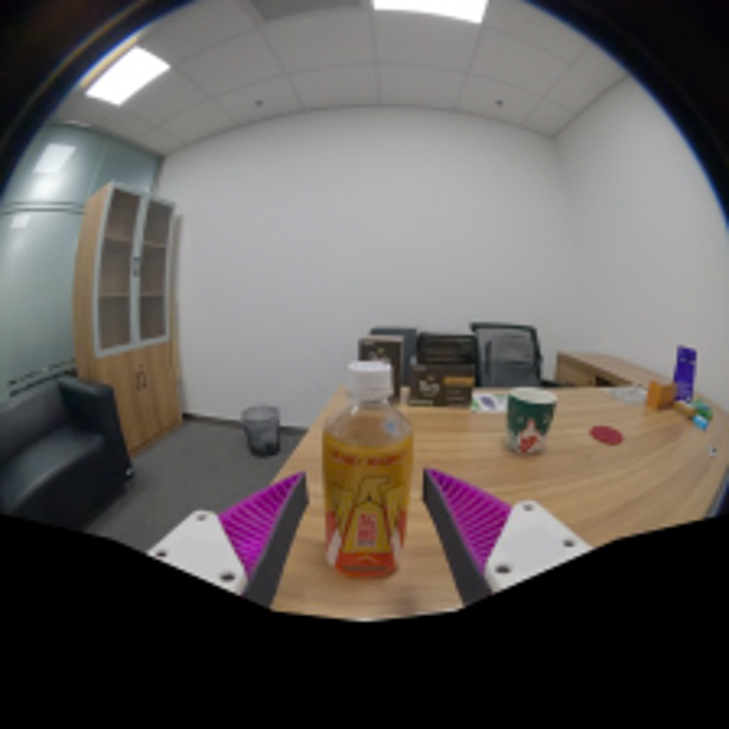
Query: Which half of the picture (right or left) would you mask so that the cup disappears?
Result: right
Query: Counting pixel columns from the left edge, does the cup come before the middle column?
Result: no
Query: Pulled directly away from the camera, would the cup lead the way ahead of the bottle at (369, 447)?
Result: yes
